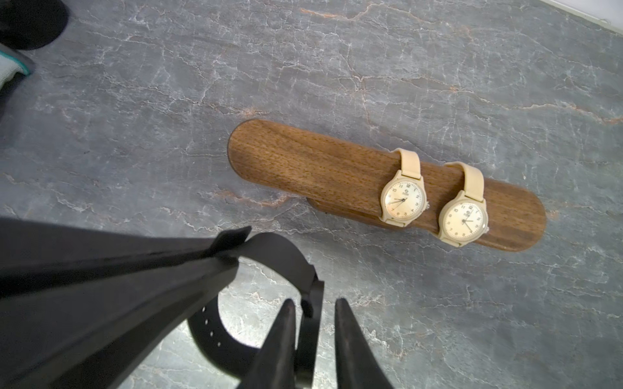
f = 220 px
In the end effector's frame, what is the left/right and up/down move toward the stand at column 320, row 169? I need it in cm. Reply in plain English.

The gripper should go 0.5 cm to the right and 2.5 cm up.

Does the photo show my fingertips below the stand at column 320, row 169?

Yes.

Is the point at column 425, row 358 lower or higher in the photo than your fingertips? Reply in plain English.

In the photo, the point at column 425, row 358 appears lower than the fingertips.

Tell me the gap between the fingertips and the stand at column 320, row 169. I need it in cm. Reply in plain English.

Distance is 10.0 cm.

